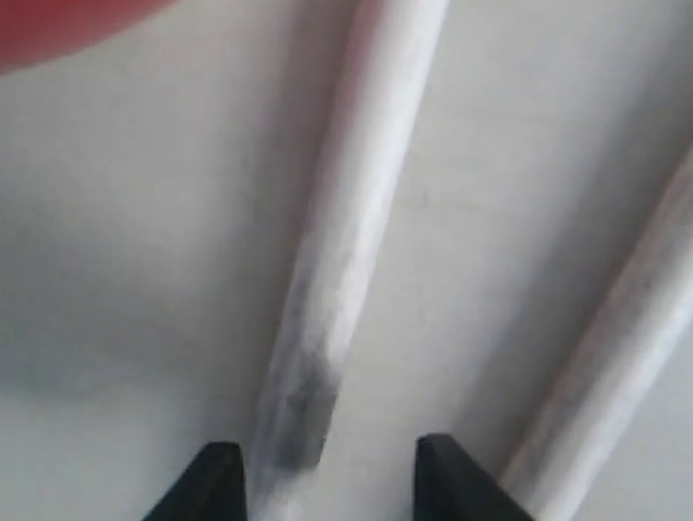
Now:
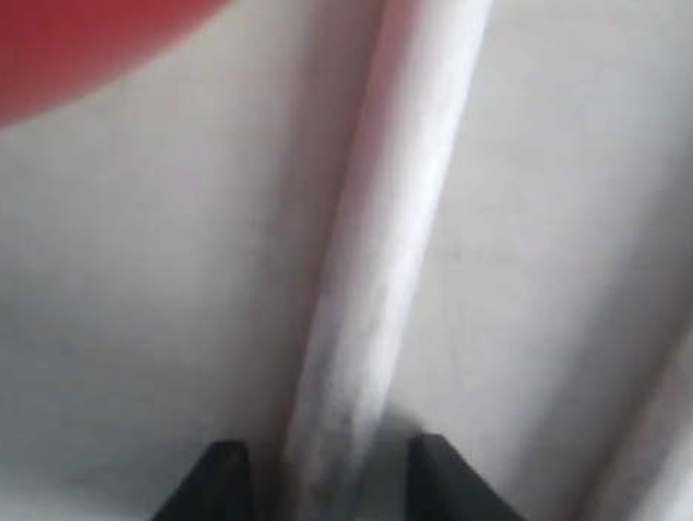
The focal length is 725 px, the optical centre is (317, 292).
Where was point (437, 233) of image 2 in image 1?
[405, 183]
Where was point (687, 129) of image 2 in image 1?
[625, 96]
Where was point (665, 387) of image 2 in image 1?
[597, 321]
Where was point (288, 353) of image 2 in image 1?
[273, 285]
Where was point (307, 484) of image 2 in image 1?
[285, 396]
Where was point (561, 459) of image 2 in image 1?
[507, 384]
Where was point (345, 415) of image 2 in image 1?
[321, 338]
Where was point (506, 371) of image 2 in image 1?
[462, 305]
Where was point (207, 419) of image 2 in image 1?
[201, 341]
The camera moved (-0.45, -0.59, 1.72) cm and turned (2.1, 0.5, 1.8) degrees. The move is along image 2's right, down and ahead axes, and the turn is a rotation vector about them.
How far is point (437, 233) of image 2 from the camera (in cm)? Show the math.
Same point in image 1: (405, 183)
Lens distortion: small
Corrected for the turn = (405, 183) rotated by (-2.1, -0.5, -1.8) degrees = (395, 208)
Parallax in x = 395 − 437 = -42 px
Pixels from centre = 395 − 317 = 78 px
Depth = (focal length × move right − pixels from centre × move ahead) ÷ parallax = (725 × (-0.45) − 78 × 1.72) ÷ (-42) = (-326.25 − 134.16) ÷ (-42) = -460.41 ÷ (-42) = 11.0 cm
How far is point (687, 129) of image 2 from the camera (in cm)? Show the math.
Same point in image 1: (625, 96)
Lens distortion: small
Corrected for the turn = (625, 96) rotated by (-2.1, -0.5, -1.8) degrees = (609, 116)
Parallax in x = 609 − 687 = -78 px
Pixels from centre = 609 − 317 = 292 px
Depth = (focal length × move right − pixels from centre × move ahead) ÷ parallax = (725 × (-0.45) − 292 × 1.72) ÷ (-78) = (-326.25 − 502.24) ÷ (-78) = -828.49 ÷ (-78) = 10.6 cm
